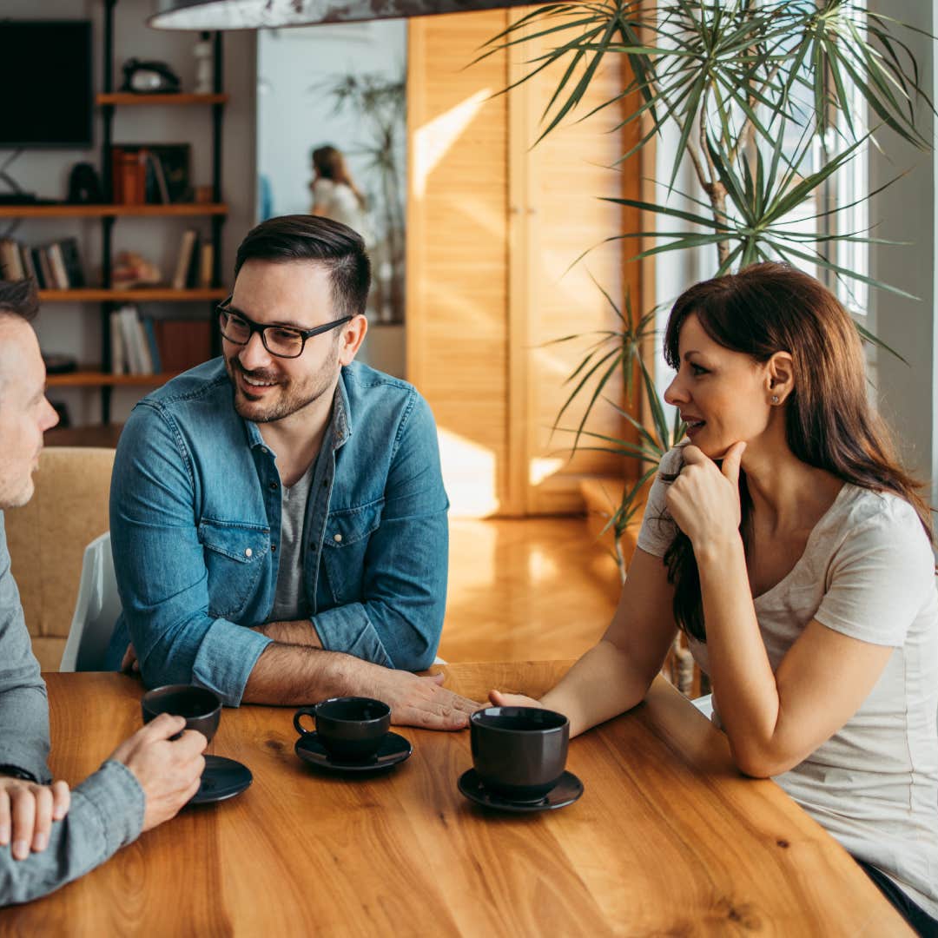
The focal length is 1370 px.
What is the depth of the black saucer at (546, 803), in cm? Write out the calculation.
Opposite edges: (458, 788), (584, 791)
Real size: about 11.8 cm
Apparent size = sqrt((584 - 458)^2 + (791 - 788)^2) = 126 px
Distance from the camera = focal length * real size / apparent size = 1370 * 11.8 / 126 = 128.3 cm
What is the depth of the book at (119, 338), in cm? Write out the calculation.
Opposite edges: (117, 308), (120, 375)
Real size: about 33.0 cm
Apparent size = sqrt((120 - 117)^2 + (375 - 308)^2) = 67 px
Distance from the camera = focal length * real size / apparent size = 1370 * 33.0 / 67 = 674.8 cm
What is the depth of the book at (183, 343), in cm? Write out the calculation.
Opposite edges: (156, 342), (215, 342)
Real size: about 29.5 cm
Apparent size = 215 - 156 = 59 px
Distance from the camera = focal length * real size / apparent size = 1370 * 29.5 / 59 = 685.0 cm
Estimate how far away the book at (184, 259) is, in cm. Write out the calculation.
Opposite edges: (191, 230), (177, 289)
Real size: about 30.1 cm
Apparent size = sqrt((191 - 177)^2 + (289 - 230)^2) = 61 px
Distance from the camera = focal length * real size / apparent size = 1370 * 30.1 / 61 = 676.0 cm
